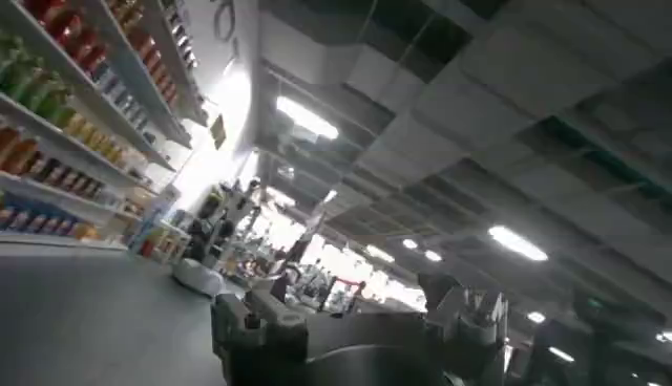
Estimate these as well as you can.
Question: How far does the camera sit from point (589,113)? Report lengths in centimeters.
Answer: Approx. 373.6 centimeters.

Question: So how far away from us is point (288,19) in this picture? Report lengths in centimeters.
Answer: Approx. 513.1 centimeters.

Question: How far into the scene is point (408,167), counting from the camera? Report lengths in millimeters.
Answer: Approx. 6929 millimeters.

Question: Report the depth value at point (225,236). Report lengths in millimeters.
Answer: Approx. 5167 millimeters.

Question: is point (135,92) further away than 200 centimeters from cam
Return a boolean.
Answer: True

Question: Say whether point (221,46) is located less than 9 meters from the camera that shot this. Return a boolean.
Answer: True

